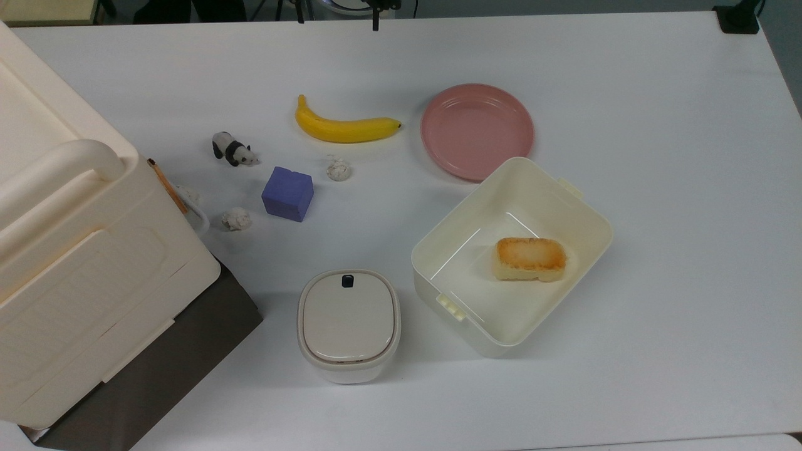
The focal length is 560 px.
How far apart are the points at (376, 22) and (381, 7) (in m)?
0.028
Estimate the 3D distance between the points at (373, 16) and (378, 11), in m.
0.012
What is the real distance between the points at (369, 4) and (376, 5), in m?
0.008
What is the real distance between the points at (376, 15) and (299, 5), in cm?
9.3
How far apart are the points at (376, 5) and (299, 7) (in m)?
0.096
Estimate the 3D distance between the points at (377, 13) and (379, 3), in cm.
2.1
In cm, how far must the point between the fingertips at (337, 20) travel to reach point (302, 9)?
4.4
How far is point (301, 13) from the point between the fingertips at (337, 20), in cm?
4.6
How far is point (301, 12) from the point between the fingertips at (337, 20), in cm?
4.6
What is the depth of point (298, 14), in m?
0.678
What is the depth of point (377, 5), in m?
0.650
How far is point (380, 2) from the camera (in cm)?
65.1
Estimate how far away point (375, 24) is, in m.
0.685
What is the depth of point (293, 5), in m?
0.670
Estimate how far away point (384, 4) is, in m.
0.656
